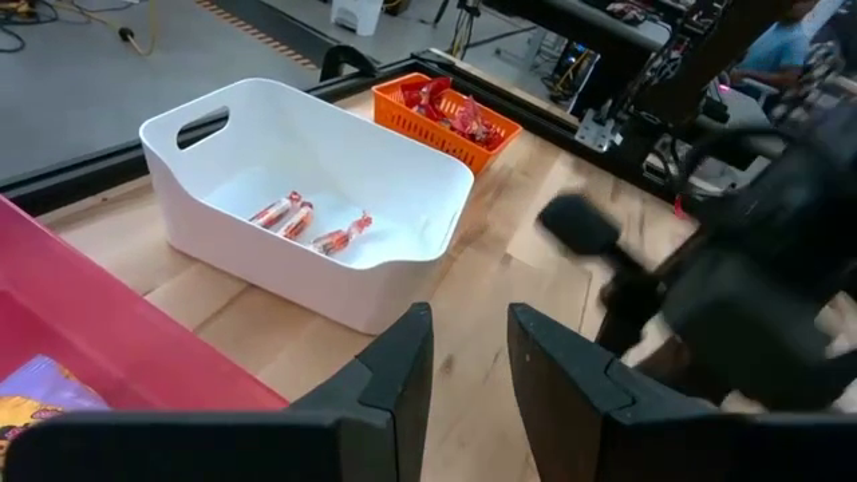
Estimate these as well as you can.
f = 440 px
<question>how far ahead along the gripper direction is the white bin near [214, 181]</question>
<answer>about 9 in</answer>
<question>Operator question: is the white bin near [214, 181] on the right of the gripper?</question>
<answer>no</answer>
